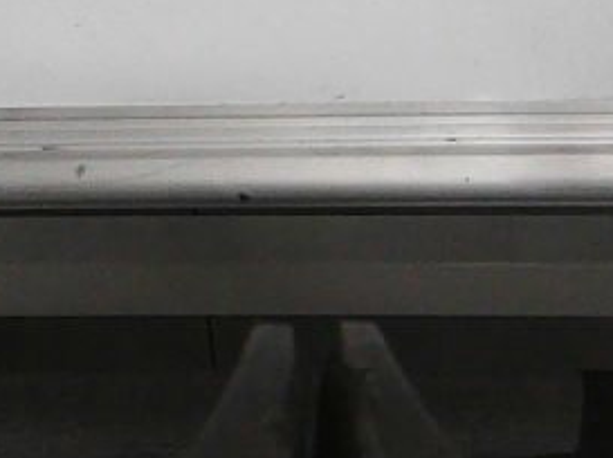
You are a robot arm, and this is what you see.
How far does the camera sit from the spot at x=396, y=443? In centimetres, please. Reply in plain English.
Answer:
Roughly 9.0 cm from the viewpoint.
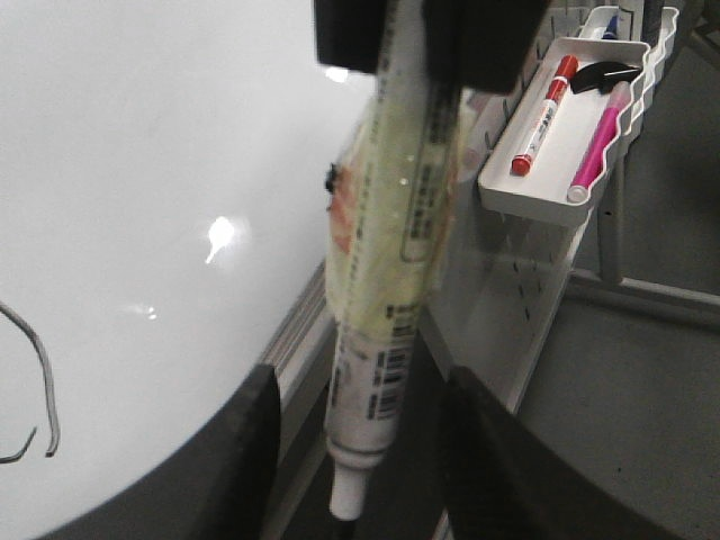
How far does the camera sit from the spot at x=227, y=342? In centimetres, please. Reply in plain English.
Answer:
Roughly 21.2 cm from the viewpoint.
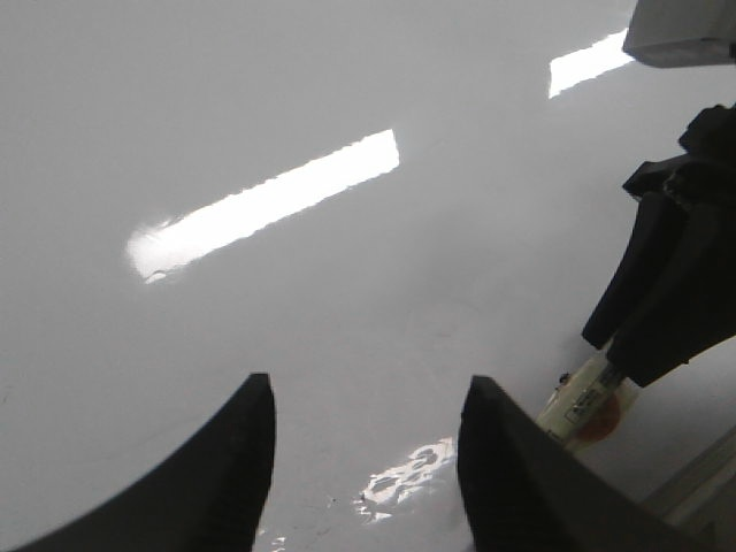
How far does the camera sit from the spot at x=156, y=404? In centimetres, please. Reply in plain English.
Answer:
Roughly 27.6 cm from the viewpoint.
